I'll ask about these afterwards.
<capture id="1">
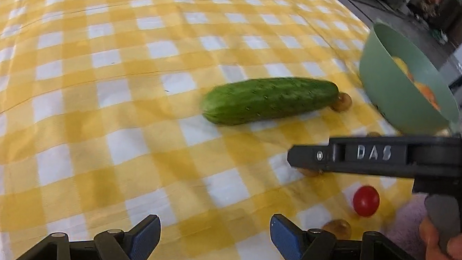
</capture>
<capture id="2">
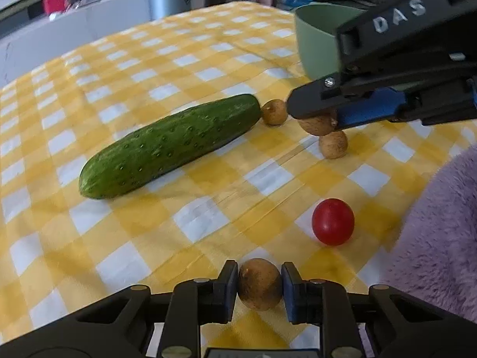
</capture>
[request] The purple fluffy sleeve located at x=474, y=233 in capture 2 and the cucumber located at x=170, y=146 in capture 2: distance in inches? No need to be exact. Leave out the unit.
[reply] 8
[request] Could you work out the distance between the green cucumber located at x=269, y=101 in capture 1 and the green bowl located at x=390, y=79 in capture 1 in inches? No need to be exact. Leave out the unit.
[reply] 7
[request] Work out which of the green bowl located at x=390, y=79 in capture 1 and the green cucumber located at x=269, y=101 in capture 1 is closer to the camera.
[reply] green cucumber
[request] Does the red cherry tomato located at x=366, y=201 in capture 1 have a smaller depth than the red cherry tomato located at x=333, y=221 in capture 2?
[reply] No
